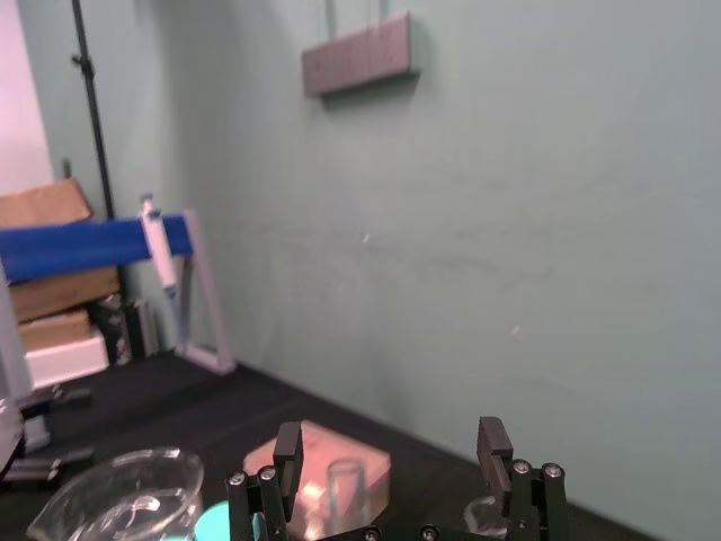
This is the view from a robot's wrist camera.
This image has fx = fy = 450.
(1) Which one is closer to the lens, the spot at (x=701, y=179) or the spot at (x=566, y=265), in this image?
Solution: The spot at (x=701, y=179).
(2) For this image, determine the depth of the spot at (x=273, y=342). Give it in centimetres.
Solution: 122.9 centimetres.
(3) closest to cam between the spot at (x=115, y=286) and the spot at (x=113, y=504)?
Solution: The spot at (x=113, y=504).
